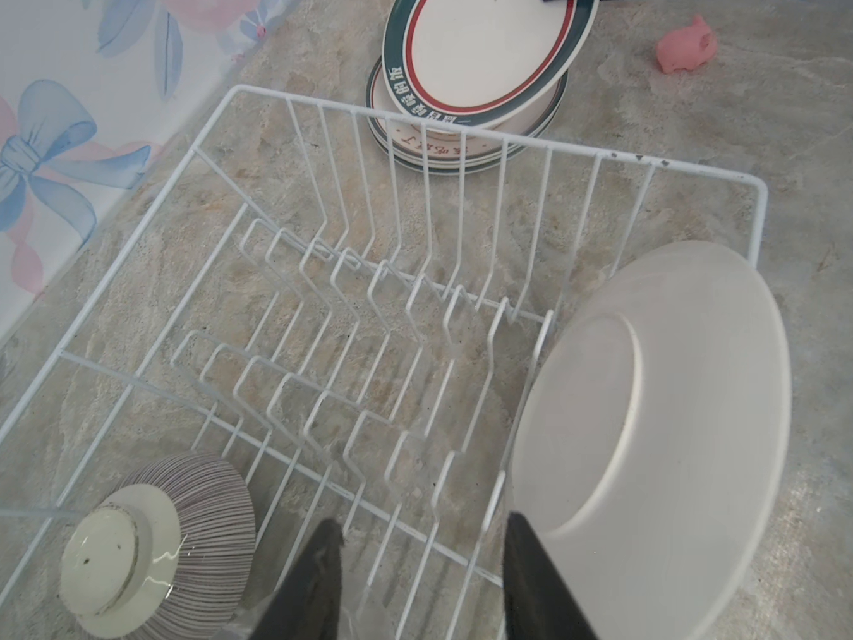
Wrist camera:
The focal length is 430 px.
Question: Would you say the dish rack at <329, 307> or the striped ribbed bowl at <156, 560> is closer to the gripper's fingertips? Return JSON.
Answer: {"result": "striped ribbed bowl"}

Question: Distance check: which is closer to the gripper's fingertips, the small pink toy or the outer plate at <472, 38>? Return JSON.
Answer: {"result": "outer plate"}

